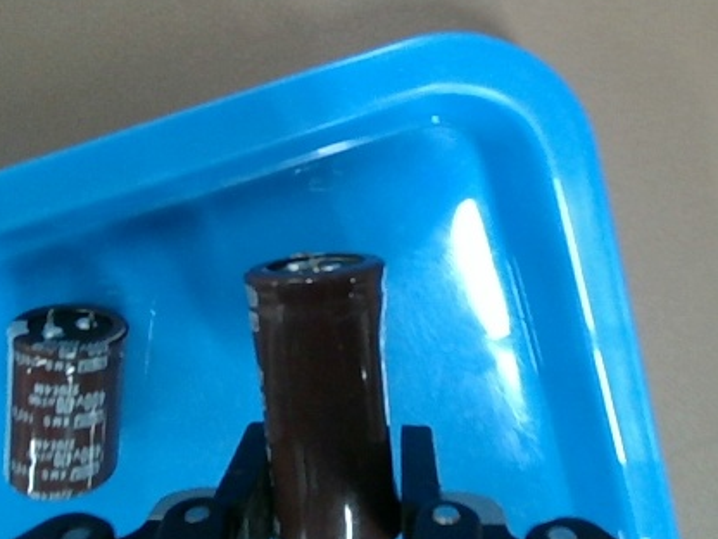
Tell me how far into the scene the maroon-brown electrolytic capacitor seen at (321, 384) sits, measured from the camera. Tell me briefly.
Roughly 132 millimetres from the viewpoint.
Locate the tray floor and estimate the distance from the camera (mm).
(515, 332), 204 millimetres
Find the real distance, not the image one, between the spot at (442, 185) and the spot at (316, 249). Tell me briefly.
My estimate is 40 millimetres.
